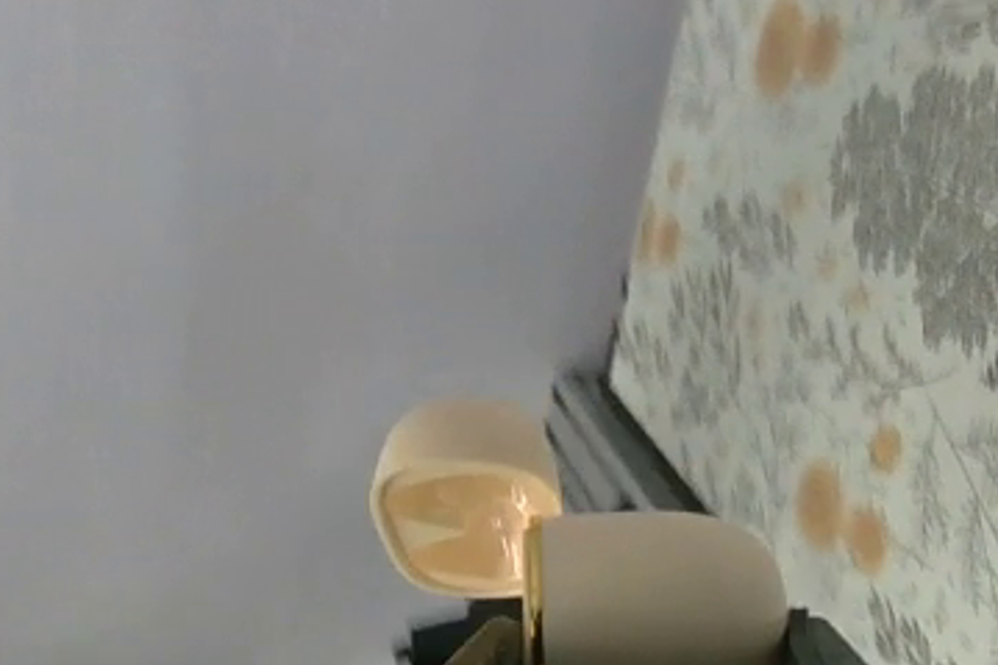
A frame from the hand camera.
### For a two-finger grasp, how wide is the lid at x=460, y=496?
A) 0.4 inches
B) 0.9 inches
B

